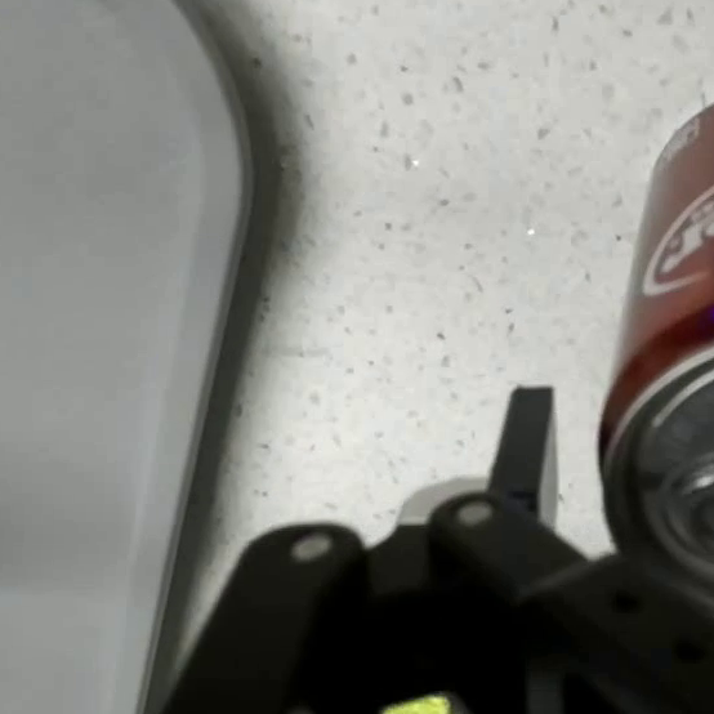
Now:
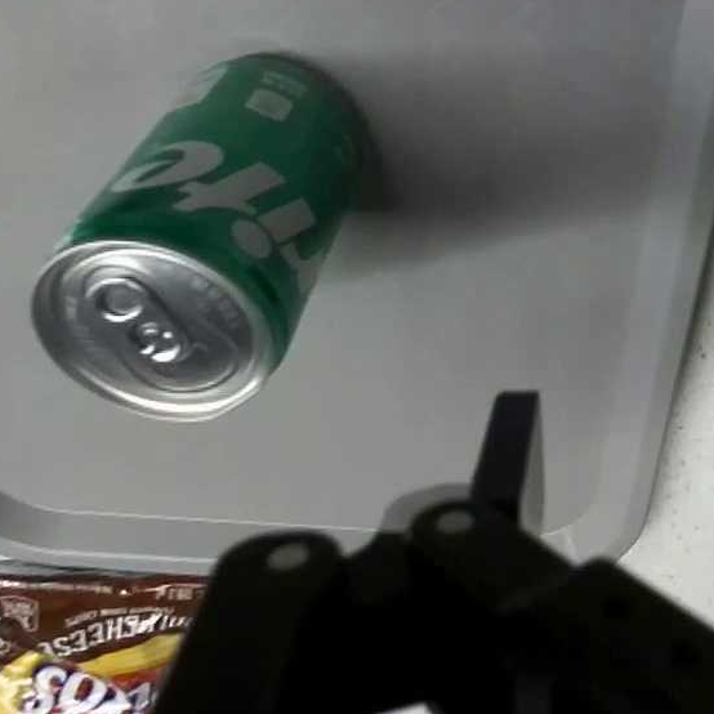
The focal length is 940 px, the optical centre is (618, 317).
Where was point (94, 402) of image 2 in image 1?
out of view
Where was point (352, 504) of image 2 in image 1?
out of view
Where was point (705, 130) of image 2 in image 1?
[134, 564]
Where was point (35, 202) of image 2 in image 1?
out of view
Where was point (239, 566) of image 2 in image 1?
on the gripper
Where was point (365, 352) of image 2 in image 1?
out of view
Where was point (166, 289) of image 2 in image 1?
out of view
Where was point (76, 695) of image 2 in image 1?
out of view
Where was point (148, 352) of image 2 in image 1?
out of view
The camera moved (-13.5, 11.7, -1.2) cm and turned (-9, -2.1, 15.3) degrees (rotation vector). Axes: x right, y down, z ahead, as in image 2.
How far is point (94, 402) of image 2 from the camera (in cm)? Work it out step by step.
Match in image 1: out of view, so can't triangulate
Depth by eye ≈ 37.4 cm
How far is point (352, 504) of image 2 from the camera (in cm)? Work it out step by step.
Match in image 1: out of view, so can't triangulate
Depth by eye ≈ 41.7 cm
